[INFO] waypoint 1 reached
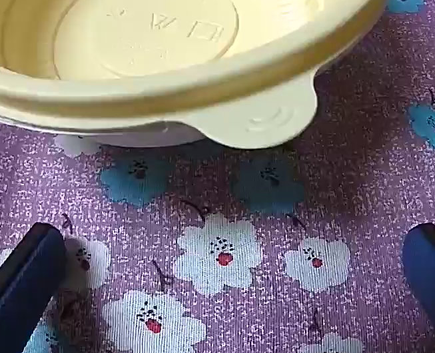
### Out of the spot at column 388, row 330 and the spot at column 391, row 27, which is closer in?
That would be the spot at column 388, row 330.

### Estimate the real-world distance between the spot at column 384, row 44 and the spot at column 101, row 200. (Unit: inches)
roughly 4.9 inches

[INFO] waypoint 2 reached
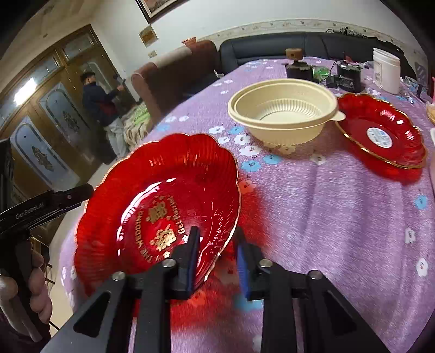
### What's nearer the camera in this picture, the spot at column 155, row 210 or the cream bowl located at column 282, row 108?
the spot at column 155, row 210

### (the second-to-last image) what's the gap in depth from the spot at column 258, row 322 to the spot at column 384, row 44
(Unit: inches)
Around 1.7 inches deeper.

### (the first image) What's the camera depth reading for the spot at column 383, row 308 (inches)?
Roughly 4.2 inches.

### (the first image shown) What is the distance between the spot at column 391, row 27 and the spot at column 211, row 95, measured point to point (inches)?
Just about 4.8 inches.

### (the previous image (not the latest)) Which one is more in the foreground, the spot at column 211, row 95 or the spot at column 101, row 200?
The spot at column 211, row 95 is in front.

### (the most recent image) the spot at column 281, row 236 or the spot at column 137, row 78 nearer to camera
The spot at column 281, row 236 is nearer the lens.

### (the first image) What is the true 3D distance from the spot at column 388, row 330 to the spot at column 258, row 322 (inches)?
1.5 inches or so.

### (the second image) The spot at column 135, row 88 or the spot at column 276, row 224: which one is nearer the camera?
I'd say the spot at column 276, row 224.

